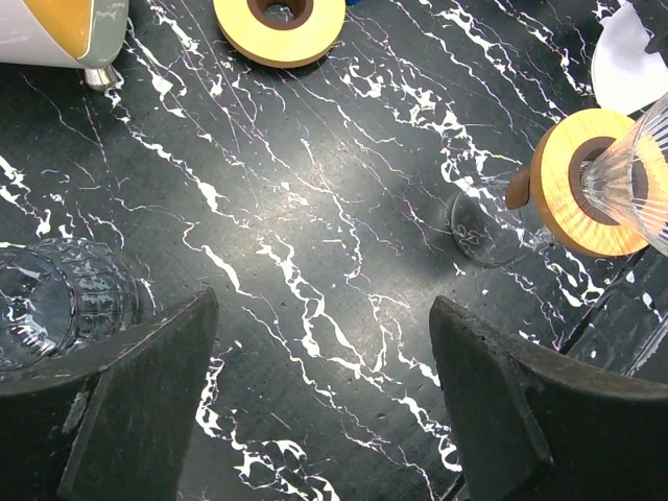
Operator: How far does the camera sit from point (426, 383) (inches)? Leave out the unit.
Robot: 15.0
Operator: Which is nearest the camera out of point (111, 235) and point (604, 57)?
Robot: point (111, 235)
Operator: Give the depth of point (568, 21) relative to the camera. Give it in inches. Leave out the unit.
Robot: 17.9
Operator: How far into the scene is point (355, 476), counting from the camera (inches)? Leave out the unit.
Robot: 14.2
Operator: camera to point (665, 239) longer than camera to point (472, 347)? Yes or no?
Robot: Yes
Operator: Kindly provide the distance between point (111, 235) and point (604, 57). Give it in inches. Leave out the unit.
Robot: 21.7
